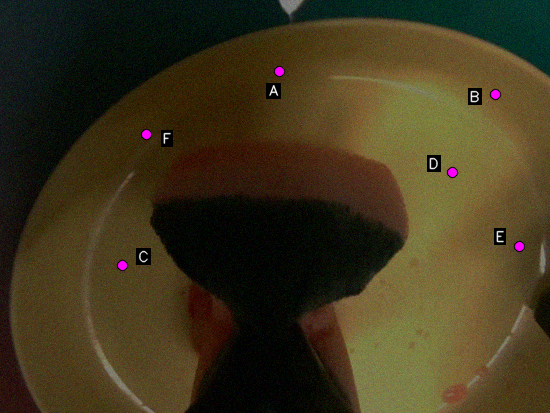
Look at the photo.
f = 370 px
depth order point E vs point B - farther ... point E
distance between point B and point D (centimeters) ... 2.6
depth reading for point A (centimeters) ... 10.0
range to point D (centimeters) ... 11.8
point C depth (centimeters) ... 11.9
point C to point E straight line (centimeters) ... 13.6
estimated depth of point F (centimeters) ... 10.4
